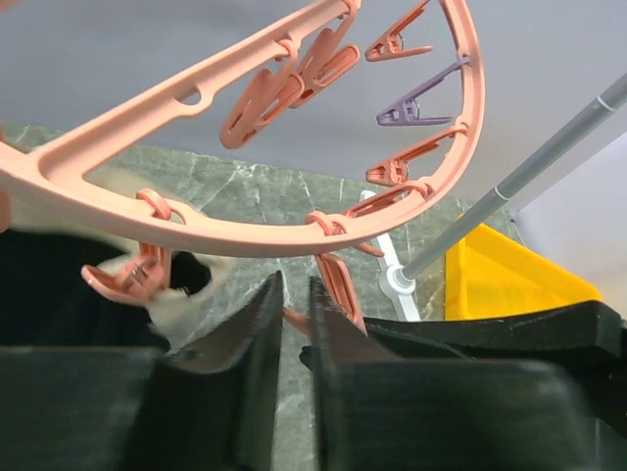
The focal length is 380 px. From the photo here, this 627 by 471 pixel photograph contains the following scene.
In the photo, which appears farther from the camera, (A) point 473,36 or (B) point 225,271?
(B) point 225,271

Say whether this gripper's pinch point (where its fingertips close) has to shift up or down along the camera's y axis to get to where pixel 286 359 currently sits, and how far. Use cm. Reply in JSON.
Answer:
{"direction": "down", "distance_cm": 14.2}

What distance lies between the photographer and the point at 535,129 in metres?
0.744

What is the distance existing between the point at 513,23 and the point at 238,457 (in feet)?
2.169

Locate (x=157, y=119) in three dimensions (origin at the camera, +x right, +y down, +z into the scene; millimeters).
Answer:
(-55, -42, 134)

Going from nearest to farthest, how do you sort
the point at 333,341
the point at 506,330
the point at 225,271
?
the point at 333,341 → the point at 506,330 → the point at 225,271

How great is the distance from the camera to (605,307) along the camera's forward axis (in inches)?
5.26

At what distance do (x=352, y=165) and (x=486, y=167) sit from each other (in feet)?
1.016

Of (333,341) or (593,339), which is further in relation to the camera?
(593,339)

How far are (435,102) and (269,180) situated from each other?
0.312 m

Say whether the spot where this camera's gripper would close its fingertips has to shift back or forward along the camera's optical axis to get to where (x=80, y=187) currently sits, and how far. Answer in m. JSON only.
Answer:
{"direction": "back", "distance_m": 0.037}

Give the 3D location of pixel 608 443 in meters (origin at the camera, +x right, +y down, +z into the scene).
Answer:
(0.086, 0.059, 0.111)

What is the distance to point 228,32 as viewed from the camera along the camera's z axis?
0.490 metres

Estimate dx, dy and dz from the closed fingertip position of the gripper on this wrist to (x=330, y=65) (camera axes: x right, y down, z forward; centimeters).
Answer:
(1.8, -12.7, 9.4)

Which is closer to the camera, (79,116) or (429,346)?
(429,346)

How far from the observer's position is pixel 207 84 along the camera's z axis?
148 millimetres

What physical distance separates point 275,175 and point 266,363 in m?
0.614

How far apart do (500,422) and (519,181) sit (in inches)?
18.56

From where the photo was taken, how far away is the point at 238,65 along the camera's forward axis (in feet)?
0.524

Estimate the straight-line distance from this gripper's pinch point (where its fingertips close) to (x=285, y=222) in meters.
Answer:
0.488

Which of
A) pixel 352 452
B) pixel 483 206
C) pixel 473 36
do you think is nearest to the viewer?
pixel 352 452

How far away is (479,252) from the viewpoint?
806 mm

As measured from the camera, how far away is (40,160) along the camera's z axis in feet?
0.354

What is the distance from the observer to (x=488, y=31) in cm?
54.9

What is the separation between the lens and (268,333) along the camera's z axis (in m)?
0.093

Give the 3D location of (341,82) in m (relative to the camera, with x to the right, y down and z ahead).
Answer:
(0.044, -0.234, 0.578)

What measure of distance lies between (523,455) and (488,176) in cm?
91.6
